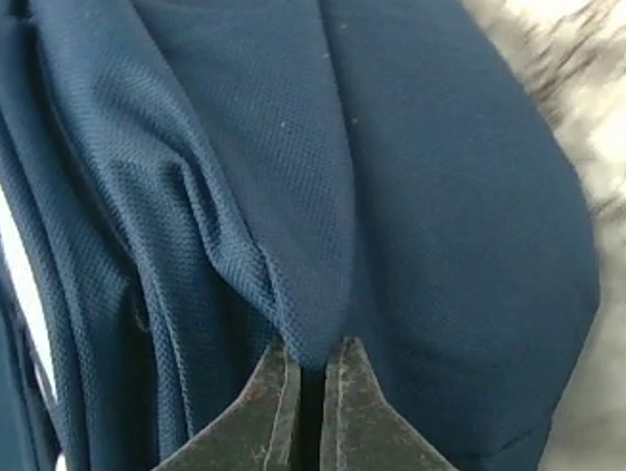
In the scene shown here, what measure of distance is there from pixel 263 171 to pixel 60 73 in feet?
0.14

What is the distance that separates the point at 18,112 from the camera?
138mm

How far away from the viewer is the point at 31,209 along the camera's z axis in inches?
5.00

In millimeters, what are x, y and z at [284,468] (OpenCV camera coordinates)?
(-3, 28, 91)

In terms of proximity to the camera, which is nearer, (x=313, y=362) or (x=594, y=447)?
(x=313, y=362)

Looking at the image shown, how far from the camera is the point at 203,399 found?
11.8 cm

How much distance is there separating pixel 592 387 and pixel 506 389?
0.04 m

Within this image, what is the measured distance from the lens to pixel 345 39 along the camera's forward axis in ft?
0.52

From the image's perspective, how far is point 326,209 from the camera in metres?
0.14

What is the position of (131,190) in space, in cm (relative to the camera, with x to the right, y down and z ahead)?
(-3.0, -0.7, 12.5)

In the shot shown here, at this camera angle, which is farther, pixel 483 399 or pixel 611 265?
pixel 611 265

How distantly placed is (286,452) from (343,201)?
0.06m

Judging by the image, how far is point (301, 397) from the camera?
12.4cm

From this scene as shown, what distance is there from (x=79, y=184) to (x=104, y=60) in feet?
0.08

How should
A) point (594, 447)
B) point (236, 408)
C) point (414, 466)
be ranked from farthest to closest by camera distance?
1. point (594, 447)
2. point (236, 408)
3. point (414, 466)

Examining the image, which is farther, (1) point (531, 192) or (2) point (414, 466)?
(1) point (531, 192)

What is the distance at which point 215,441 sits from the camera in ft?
0.31

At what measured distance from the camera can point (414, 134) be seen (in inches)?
6.20

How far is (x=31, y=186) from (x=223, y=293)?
0.122 ft

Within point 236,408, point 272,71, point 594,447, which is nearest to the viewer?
point 236,408

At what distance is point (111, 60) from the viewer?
135 millimetres

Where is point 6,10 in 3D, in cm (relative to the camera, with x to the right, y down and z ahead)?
(-6.4, -4.7, 16.0)

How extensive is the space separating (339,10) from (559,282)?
0.257ft
